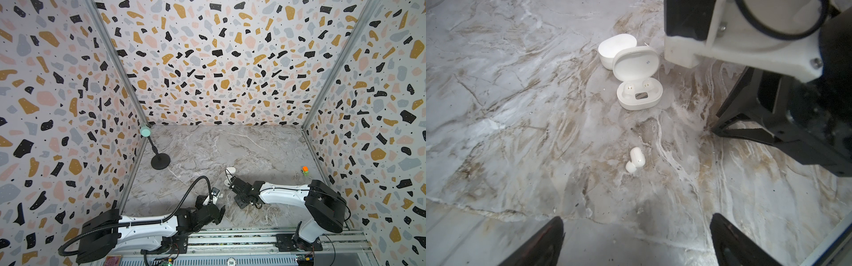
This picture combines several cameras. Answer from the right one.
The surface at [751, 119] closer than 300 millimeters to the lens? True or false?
true
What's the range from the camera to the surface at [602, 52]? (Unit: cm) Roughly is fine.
The depth is 21 centimeters.
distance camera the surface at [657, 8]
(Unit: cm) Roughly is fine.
I'd estimate 30 centimeters.
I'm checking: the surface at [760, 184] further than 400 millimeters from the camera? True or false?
false
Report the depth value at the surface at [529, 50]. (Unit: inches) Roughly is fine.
It's roughly 10 inches from the lens.
